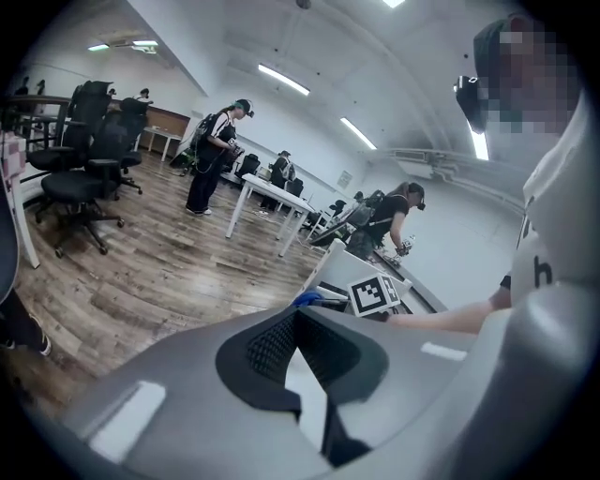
Measured from the camera, the farther of the spot at pixel (232, 295) and the spot at pixel (293, 225) is the spot at pixel (293, 225).
The spot at pixel (256, 232) lies at roughly 2.19 meters from the camera.
From where the picture was taken, the spot at pixel (294, 122) is about 3.72 meters away.
Of the spot at pixel (291, 143) and the spot at pixel (174, 286), the one in front from the camera's view is the spot at pixel (174, 286).
The segment joining the spot at pixel (369, 112) and the spot at pixel (294, 122) has a length of 2.24 meters.
